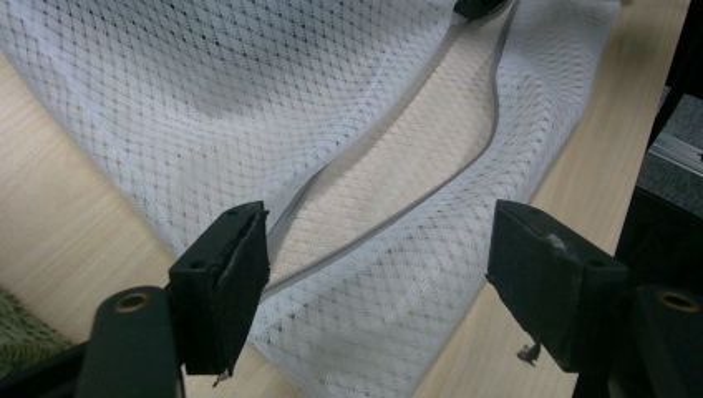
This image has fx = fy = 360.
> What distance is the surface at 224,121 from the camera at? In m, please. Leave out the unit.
0.197
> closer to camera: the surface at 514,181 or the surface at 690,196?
surface at 514,181
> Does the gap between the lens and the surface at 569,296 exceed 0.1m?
no
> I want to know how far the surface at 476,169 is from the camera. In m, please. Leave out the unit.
0.189
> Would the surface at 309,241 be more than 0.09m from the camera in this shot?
yes
